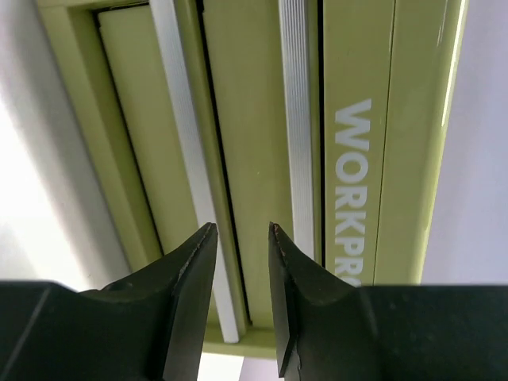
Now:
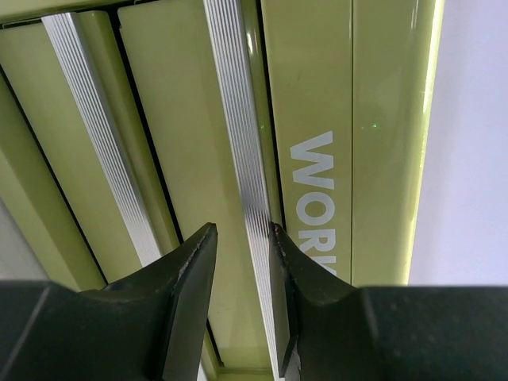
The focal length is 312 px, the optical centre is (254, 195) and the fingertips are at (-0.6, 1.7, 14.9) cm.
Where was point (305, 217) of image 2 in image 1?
[343, 174]
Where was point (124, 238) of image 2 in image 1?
[184, 198]
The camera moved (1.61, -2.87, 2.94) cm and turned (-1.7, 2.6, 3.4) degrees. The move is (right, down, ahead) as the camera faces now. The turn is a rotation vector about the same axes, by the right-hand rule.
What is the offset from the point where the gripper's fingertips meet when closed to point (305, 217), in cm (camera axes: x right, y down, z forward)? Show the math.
Match in image 1: (343, 174)
Lens distortion: small
Without the rotation = (343, 174) rotated by (1.7, -2.6, -3.4) degrees = (326, 160)
Shift in y = 160 - 217 = -57 px
Pixels from centre = 160 - 195 = -35 px
Depth = (focal length × move down - pixels from centre × move ahead) / shift = (312 × (-2.87) - (-35) × 2.94) / (-57) = (-895.44 - (-102.9)) / (-57) = -792.54 / (-57) = 13.9 cm
Right of the camera = (x - centre x) × depth / focal length = (305 - 254) × 13.9 / 312 = 2.3 cm
Down from the camera = (y - centre y) × depth / focal length = (217 - 195) × 13.9 / 312 = 1.0 cm
From the fingertips = (right, down, depth) - fingertips = (2.3, 1.0, 13.9) - (-0.6, 1.7, 14.9) = (2.9, -0.7, -1.0) cm
Would the fingertips close on that exact spot? maybe
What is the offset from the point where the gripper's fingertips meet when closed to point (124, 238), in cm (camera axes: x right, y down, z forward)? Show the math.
Match in image 1: (184, 198)
Lens distortion: small
Without the rotation = (184, 198) rotated by (1.7, -2.6, -3.4) degrees = (169, 193)
Shift in x = 169 - 124 = 45 px
Pixels from centre = 169 - 254 = -85 px
Depth = (focal length × move right - pixels from centre × move ahead) / shift = (312 × 1.61 - (-85) × 2.94) / 45 = (502.32 - (-249.9)) / 45 = 752.22 / 45 = 16.7 cm
Right of the camera = (x - centre x) × depth / focal length = (124 - 254) × 16.7 / 312 = -7.0 cm
Down from the camera = (y - centre y) × depth / focal length = (238 - 195) × 16.7 / 312 = 2.3 cm
From the fingertips = (right, down, depth) - fingertips = (-7.0, 2.3, 16.7) - (-0.6, 1.7, 14.9) = (-6.4, 0.6, 1.8) cm
Would the fingertips close on that exact spot? no
